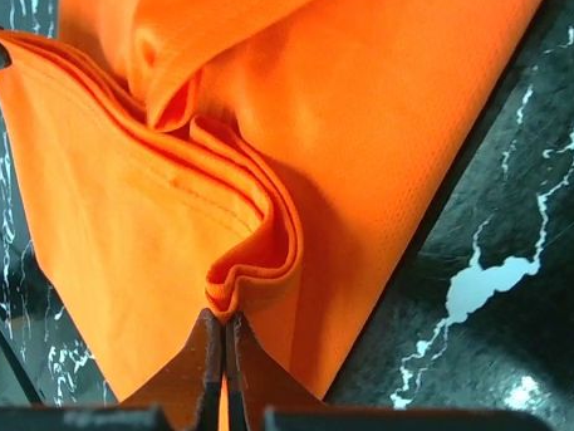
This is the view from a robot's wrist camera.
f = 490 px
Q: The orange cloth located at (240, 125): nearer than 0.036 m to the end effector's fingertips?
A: No
